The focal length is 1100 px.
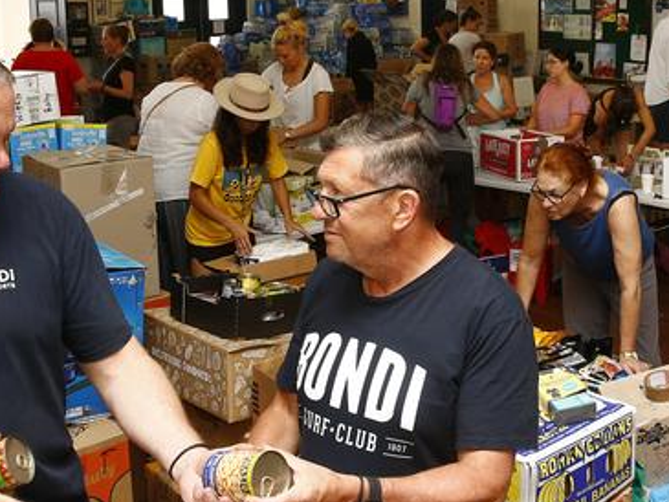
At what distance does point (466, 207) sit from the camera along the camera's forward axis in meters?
6.98

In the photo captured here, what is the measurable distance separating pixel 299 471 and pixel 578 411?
133 centimetres

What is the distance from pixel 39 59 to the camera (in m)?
7.86

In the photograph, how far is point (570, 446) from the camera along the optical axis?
2715 millimetres

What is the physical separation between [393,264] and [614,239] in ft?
6.16

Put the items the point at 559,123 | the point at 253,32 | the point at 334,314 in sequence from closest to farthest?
the point at 334,314, the point at 559,123, the point at 253,32

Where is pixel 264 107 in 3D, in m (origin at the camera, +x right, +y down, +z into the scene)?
(-0.30, -0.62, 4.69)

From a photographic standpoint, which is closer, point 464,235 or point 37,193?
point 37,193

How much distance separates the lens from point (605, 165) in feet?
21.7

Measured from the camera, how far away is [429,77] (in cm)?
697

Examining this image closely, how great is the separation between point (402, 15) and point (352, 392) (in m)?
11.2

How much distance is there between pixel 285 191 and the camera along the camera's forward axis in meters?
5.08

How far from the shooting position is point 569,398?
2.84m

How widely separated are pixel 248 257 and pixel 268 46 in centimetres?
821

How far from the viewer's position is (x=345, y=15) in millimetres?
12815

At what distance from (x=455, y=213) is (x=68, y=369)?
3.90 meters

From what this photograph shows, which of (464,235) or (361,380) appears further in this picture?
(464,235)

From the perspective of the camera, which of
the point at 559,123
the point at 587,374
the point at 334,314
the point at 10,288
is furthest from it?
the point at 559,123

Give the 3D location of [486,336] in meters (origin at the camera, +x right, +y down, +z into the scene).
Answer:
(0.27, 0.15, 1.95)

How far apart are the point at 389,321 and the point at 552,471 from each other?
2.82 ft

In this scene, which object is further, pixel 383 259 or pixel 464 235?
pixel 464 235

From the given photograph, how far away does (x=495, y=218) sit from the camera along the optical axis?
7504 millimetres

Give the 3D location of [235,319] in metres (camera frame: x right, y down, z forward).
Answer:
(-0.34, 0.23, 3.73)
